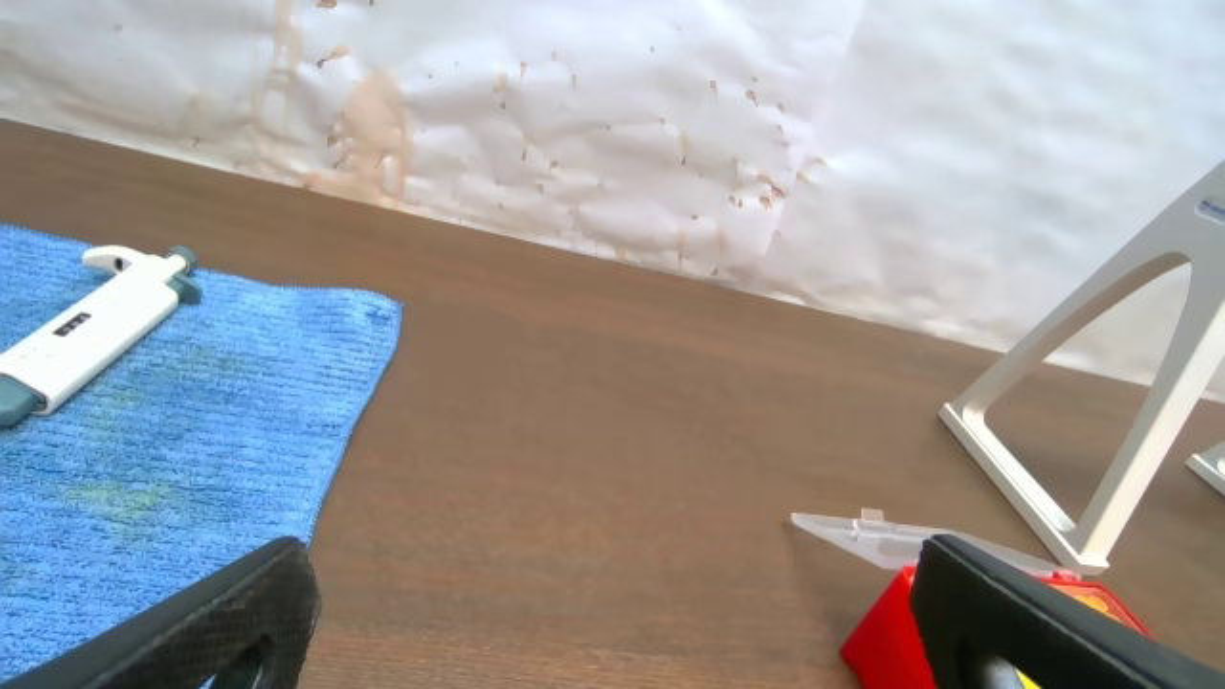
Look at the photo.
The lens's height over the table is 9.6 in.
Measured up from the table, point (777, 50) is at 8.7 in.
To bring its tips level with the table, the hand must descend 6.5 in.
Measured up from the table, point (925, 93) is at 8.9 in.
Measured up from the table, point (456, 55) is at 5.7 in.
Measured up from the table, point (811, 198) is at 4.2 in.
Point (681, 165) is 4.2 in above the table.
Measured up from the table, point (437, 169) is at 1.7 in.
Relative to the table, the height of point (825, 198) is 4.4 in.
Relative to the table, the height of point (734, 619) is 0.0 in.
